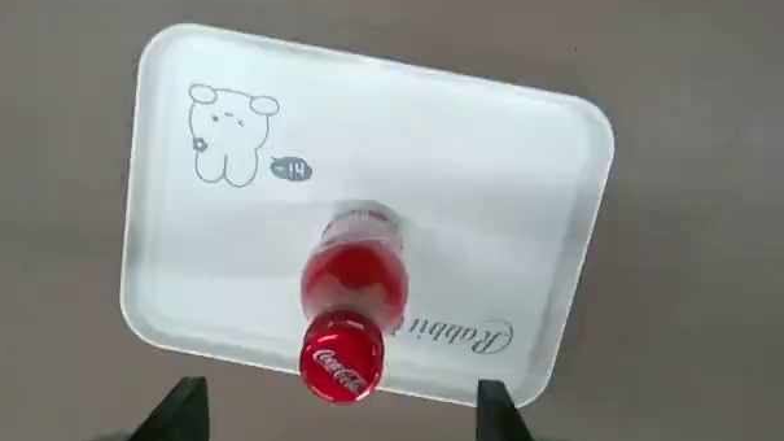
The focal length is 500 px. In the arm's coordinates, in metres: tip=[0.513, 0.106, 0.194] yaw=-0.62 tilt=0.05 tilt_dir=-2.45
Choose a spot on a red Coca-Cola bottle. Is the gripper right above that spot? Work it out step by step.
Red Coca-Cola bottle: at (353, 284)
Where the gripper would land: (347, 377)
Error right in the image ~ -0.001 m
Error up in the image ~ 0.017 m
Image right, in the arm's axes = (cos(yaw), sin(yaw)) = (cos(-0.62), sin(-0.62)) = (0.814, -0.581)
Image up, in the arm's axes = (-sin(yaw), cos(yaw)) = (0.581, 0.814)
Move = error right * image right + error up * image up = -0.001 * (0.814, -0.581) + 0.017 * (0.581, 0.814) = (0.009, 0.014) m
Target = tip + move = (0.513, 0.106) + (0.009, 0.014) = (0.522, 0.120) m
Distance to move = sqrt(0.009**2 + 0.014**2) = 0.017 m
Lined up (within 0.02 m)? 0.017 < 0.02, so yes
